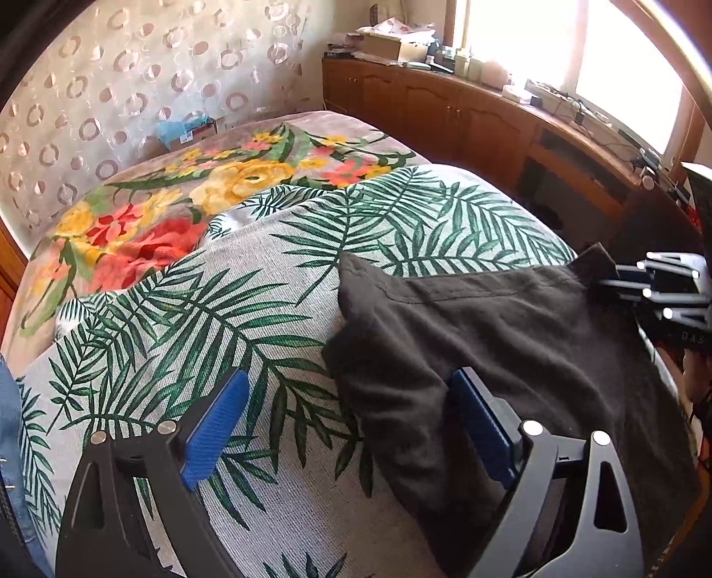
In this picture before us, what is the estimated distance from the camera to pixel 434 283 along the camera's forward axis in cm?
14.6

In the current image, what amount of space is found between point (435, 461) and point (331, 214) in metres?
0.16

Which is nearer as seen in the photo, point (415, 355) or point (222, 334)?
point (415, 355)

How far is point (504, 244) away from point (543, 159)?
3.417ft

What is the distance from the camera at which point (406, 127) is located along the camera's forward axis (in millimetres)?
1231

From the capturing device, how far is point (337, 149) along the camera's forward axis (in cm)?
77.5

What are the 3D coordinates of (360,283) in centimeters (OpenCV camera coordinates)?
(0.5, -0.7, 13.3)

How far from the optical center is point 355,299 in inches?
4.75

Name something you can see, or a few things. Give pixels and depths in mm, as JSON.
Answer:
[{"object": "palm-leaf cloth", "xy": [178, 320], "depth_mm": 133}]

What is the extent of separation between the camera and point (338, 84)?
4.440ft

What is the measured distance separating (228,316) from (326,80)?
75.73 inches

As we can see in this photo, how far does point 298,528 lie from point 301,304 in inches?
4.23

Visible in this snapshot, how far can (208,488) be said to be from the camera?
0.280ft

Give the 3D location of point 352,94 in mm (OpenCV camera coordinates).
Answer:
(21, -1240, 1337)

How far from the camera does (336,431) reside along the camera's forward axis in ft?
0.34

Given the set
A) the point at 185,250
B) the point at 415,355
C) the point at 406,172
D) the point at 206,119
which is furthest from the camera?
the point at 206,119

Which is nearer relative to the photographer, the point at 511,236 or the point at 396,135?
the point at 511,236

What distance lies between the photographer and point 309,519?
8.2cm
